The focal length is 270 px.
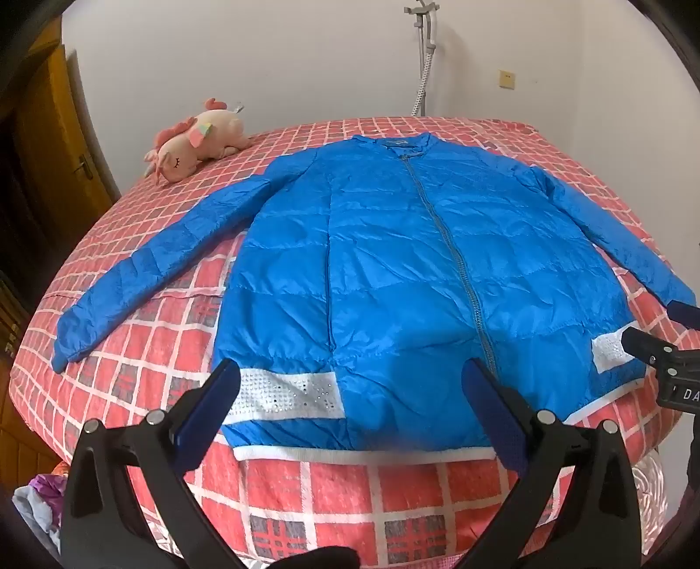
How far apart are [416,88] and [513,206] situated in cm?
99.0

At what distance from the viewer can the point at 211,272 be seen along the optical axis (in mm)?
290

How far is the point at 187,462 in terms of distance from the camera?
0.188 feet

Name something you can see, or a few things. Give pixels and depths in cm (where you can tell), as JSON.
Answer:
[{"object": "pink plush unicorn", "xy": [197, 140], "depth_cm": 52.6}, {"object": "garment steamer pole", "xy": [425, 57]}, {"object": "blue puffer jacket", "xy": [394, 263], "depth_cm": 24.8}, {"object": "wooden door", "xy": [53, 145]}]

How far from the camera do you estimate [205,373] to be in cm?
20.6

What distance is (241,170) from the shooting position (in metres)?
0.53

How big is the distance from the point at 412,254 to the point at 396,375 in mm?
124

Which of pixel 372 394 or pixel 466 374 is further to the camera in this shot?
pixel 372 394

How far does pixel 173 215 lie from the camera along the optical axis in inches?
16.70

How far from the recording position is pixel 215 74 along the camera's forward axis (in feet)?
2.73

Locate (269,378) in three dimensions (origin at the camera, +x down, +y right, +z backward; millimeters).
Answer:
(63, -56, -174)

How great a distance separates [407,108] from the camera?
1.00m

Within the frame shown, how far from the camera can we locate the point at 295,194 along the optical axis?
0.35m

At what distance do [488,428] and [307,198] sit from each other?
1.094 ft

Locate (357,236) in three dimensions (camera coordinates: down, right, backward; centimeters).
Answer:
(-5.4, 0.7, -27.9)

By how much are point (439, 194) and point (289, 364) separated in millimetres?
296

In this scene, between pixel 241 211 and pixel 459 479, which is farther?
pixel 241 211
